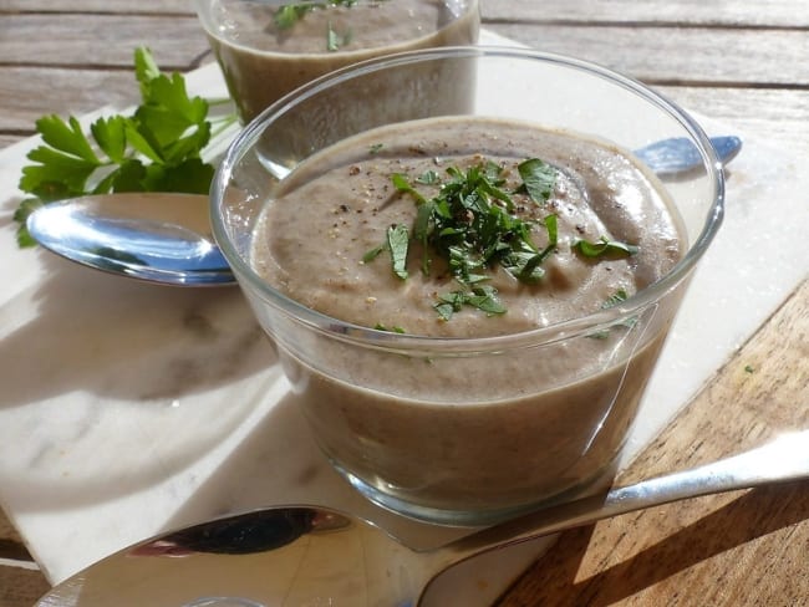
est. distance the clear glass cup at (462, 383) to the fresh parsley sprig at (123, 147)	0.129 m
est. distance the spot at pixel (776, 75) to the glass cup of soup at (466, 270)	0.163 m
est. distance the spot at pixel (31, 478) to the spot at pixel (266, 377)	0.046 m
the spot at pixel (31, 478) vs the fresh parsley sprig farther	The fresh parsley sprig
